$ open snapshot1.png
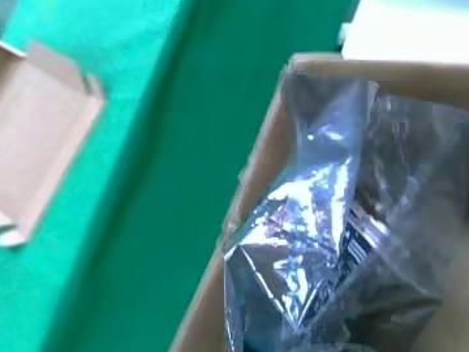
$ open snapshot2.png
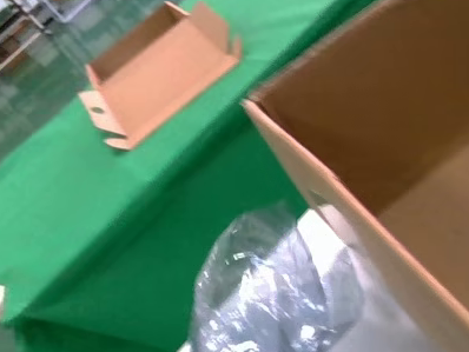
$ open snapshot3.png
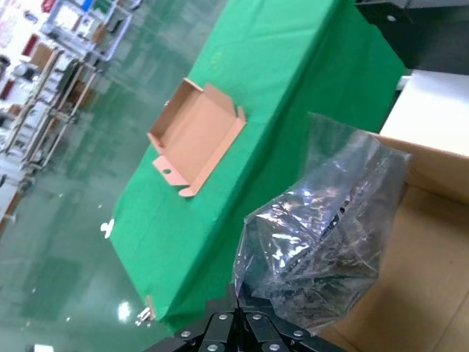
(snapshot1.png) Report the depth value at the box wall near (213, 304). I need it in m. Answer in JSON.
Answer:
{"estimate_m": 0.292}
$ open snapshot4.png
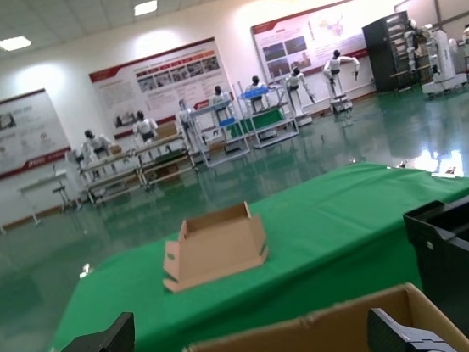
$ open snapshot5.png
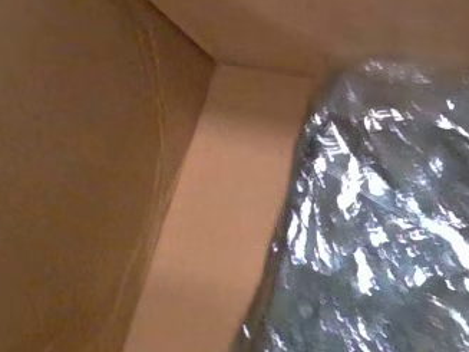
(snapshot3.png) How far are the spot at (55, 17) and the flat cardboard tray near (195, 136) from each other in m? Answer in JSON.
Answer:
{"estimate_m": 6.263}
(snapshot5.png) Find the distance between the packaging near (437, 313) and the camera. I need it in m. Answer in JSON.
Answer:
{"estimate_m": 0.241}
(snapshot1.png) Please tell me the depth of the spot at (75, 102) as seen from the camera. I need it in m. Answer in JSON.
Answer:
{"estimate_m": 0.791}
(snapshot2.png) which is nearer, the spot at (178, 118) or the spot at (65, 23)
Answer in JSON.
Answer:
{"estimate": "spot at (178, 118)"}
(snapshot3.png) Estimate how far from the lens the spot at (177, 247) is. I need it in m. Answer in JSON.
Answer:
{"estimate_m": 0.870}
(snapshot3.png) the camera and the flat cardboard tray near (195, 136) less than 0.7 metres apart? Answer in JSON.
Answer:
{"estimate": false}
